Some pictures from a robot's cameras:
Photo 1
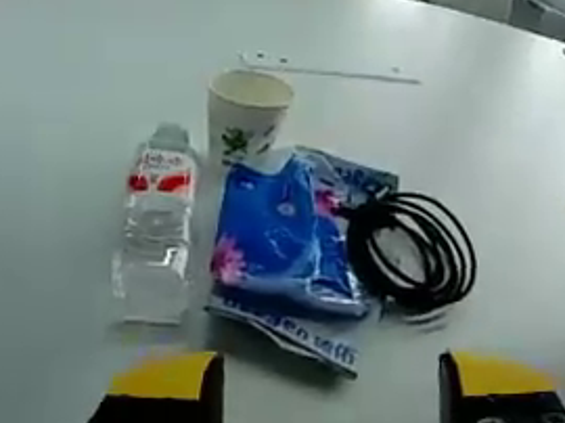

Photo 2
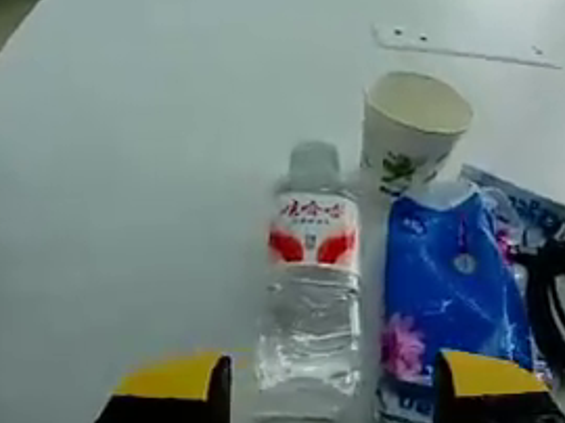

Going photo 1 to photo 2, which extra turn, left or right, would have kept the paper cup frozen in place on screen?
right
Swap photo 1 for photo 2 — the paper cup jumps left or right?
right
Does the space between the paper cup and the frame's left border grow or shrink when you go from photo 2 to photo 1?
shrink
